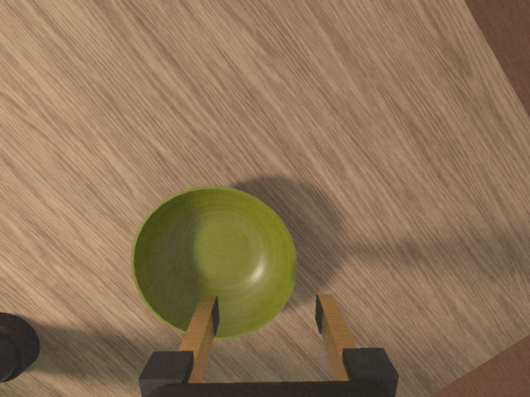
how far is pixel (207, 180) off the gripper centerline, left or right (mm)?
Left: 70 mm.
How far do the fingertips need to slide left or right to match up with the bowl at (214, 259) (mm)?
Left: 64 mm.
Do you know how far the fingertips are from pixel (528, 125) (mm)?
About 354 mm.
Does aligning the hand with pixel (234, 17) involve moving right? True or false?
False.
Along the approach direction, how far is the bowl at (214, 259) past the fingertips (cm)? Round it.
About 10 cm.
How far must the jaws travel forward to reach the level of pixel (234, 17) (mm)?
About 121 mm.
